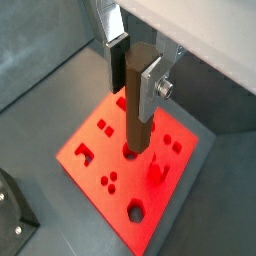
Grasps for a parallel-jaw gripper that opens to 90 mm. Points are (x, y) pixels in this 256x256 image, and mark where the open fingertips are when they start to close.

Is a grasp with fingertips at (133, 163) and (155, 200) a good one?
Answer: No

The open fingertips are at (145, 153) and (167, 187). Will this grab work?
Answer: Yes

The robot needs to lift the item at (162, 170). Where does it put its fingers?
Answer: [[152, 189], [162, 154]]

